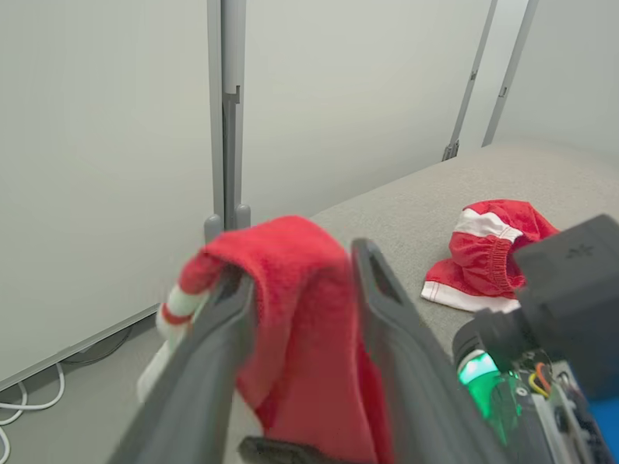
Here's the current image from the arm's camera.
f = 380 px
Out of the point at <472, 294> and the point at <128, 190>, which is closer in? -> point at <472, 294>
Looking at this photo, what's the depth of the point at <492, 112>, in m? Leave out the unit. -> 1.449
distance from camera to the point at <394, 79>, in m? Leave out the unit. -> 1.078
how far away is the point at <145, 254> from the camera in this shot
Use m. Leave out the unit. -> 0.731
